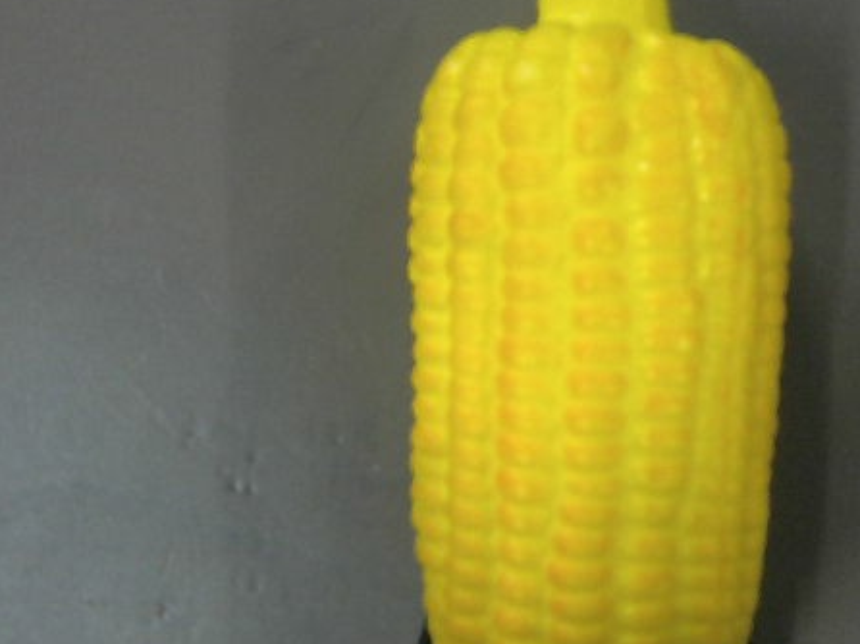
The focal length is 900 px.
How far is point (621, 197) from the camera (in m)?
0.10
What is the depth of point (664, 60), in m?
0.11
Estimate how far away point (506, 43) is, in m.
0.11
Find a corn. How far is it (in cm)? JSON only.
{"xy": [602, 166], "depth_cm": 10.4}
